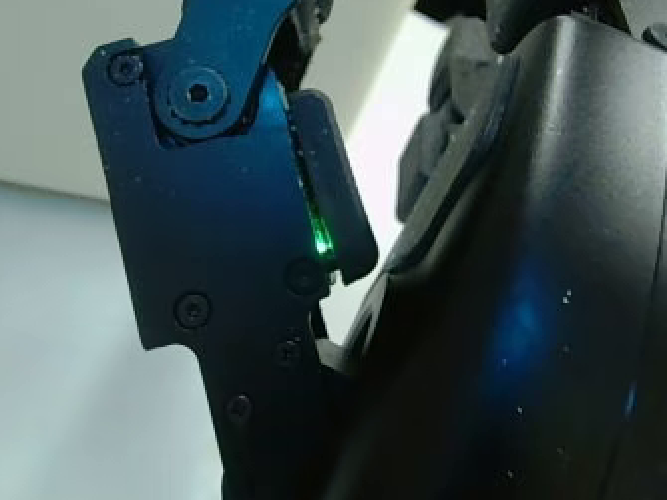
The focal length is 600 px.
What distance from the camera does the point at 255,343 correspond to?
7.0 cm

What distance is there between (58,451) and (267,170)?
150 millimetres

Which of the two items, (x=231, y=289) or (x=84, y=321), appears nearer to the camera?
(x=231, y=289)

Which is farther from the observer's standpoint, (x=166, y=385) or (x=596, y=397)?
(x=166, y=385)

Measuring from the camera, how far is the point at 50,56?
196 mm

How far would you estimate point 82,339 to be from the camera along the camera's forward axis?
208mm

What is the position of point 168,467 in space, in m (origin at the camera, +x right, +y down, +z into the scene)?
(-0.049, 0.063, 0.192)

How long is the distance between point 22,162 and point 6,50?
4.8cm

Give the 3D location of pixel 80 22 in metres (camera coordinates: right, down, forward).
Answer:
(-0.082, -0.073, 0.188)

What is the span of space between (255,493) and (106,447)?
13.5 cm

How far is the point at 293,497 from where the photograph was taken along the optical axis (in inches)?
2.79

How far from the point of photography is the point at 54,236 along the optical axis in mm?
230

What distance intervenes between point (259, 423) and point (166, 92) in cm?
3.9

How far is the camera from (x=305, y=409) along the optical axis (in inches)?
2.76

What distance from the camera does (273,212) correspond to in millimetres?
69

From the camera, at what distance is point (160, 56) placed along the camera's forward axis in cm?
6.7

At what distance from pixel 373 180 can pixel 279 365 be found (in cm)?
23.9

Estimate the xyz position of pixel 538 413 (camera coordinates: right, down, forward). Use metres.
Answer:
(0.018, 0.014, 0.053)

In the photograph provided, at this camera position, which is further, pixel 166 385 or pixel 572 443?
pixel 166 385

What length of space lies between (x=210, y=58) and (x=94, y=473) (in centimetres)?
15.3

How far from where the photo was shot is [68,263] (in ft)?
0.735
